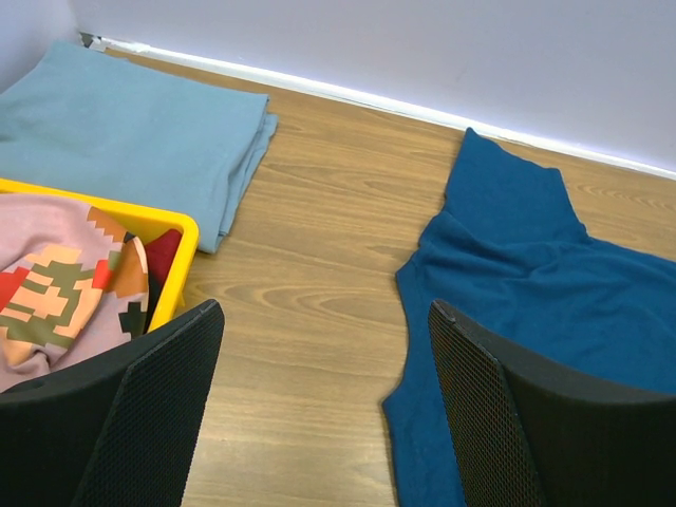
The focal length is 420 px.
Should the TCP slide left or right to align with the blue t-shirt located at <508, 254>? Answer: right
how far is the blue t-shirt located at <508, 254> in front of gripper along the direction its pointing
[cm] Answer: roughly 23.6 cm
